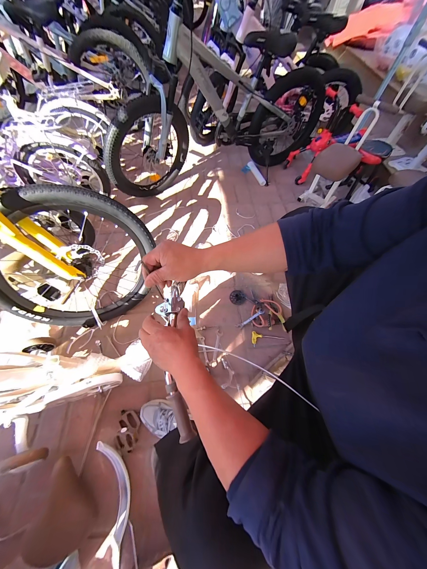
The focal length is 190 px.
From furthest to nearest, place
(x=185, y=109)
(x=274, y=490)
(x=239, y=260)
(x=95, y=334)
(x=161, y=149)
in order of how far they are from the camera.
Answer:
(x=185, y=109), (x=161, y=149), (x=95, y=334), (x=239, y=260), (x=274, y=490)

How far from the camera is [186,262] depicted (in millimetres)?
359

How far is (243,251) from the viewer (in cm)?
36.7

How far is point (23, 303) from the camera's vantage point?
66.6 cm

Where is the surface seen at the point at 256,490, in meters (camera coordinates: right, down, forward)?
(0.051, 0.241, 0.226)

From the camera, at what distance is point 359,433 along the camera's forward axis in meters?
0.19

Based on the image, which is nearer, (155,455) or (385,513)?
(385,513)

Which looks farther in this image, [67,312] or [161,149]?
[161,149]

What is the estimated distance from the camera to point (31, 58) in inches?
58.32

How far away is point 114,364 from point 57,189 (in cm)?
55.4

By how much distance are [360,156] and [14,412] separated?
1780mm

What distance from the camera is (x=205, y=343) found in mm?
830

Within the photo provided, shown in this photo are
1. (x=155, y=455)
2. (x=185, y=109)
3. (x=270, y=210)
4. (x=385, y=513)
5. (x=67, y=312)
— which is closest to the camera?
(x=385, y=513)

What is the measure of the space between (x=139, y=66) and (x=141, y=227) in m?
1.33

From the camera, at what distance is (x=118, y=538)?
0.54 metres

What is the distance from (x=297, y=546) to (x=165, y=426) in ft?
1.73

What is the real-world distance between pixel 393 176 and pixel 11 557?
202.0 cm

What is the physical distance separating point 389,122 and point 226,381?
182.3 cm

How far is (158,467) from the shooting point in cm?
44.1

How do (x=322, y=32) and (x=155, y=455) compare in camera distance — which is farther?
(x=322, y=32)

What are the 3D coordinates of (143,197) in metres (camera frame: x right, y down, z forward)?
(-0.435, -0.539, 1.192)

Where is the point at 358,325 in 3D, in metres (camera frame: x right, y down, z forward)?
(0.205, 0.059, 0.272)

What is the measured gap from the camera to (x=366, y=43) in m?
1.52
